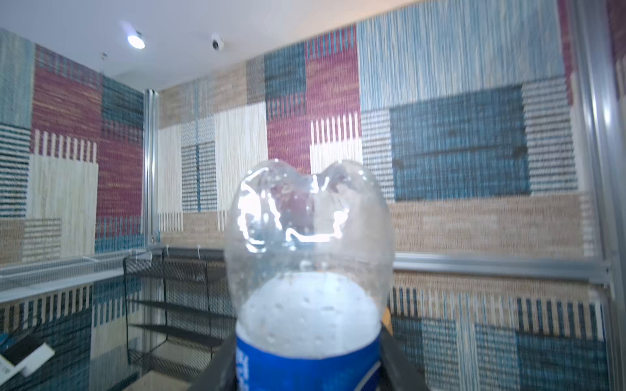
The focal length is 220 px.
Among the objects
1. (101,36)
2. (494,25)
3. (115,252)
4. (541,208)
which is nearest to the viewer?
(541,208)

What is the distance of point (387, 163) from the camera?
535 mm

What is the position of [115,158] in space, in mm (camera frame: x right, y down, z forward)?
(-651, -107, 739)

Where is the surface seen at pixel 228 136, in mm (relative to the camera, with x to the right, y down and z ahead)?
(-260, -168, 705)

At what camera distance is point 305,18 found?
0.546 m

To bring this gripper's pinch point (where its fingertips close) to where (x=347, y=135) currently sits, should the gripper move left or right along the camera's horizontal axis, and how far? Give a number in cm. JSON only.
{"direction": "right", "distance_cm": 9.8}

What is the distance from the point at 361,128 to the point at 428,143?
15.8cm

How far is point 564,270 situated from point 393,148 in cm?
37.4

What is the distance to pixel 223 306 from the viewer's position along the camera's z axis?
70.8 centimetres

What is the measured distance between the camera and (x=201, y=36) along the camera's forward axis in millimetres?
592

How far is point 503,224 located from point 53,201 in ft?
3.643

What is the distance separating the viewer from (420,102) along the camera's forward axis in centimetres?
51.0

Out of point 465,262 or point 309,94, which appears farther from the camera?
point 309,94

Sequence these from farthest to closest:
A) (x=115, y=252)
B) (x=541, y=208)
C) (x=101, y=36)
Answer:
1. (x=115, y=252)
2. (x=101, y=36)
3. (x=541, y=208)

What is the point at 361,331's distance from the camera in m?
0.067

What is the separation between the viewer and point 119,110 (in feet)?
2.474

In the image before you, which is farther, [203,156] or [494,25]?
[203,156]

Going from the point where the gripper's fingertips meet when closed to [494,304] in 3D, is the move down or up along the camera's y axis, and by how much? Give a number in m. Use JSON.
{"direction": "down", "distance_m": 0.168}

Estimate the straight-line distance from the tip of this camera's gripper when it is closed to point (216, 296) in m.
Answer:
0.740

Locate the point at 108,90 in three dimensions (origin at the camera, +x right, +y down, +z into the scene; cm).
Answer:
(-66.7, -31.7, 73.0)

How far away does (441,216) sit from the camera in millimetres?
495

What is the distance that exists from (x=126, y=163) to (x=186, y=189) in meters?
0.223

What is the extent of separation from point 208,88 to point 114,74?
30.9 centimetres

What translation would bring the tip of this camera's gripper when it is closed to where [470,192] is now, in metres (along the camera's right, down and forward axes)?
(0.349, -0.050, 0.381)

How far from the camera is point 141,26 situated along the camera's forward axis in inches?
21.72

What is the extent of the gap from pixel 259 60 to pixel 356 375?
2.462 ft
